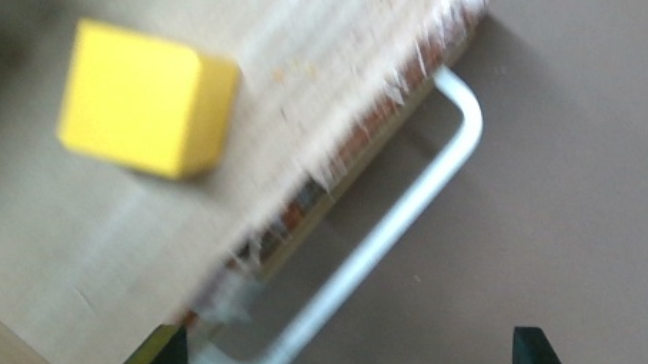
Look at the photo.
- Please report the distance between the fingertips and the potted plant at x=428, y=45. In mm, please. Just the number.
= No potted plant in view.
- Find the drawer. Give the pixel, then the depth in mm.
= x=353, y=0, 257 mm
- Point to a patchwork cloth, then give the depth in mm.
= No patchwork cloth in this image.
